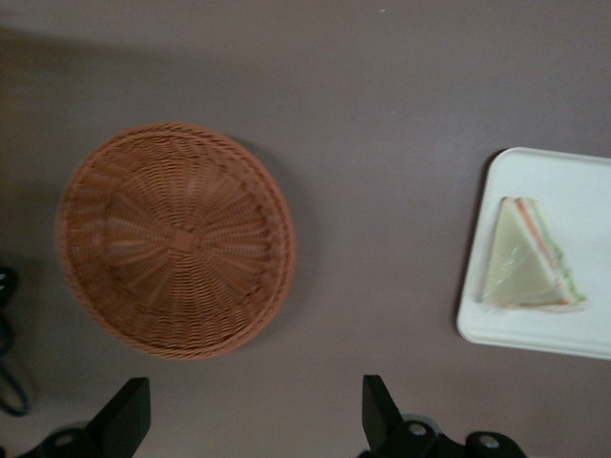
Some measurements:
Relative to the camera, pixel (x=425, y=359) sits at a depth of 20 inches.
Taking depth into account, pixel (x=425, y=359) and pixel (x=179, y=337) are 13 inches apart.
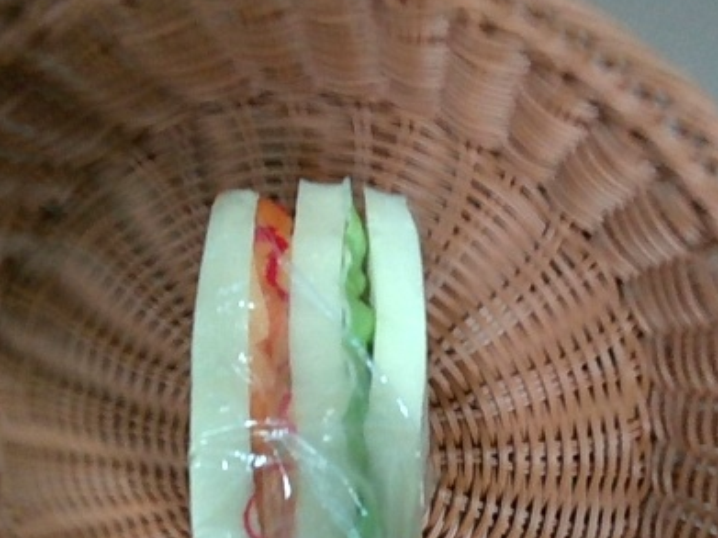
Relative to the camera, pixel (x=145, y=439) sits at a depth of 9 inches.
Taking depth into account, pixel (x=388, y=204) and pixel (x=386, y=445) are 2 inches apart.
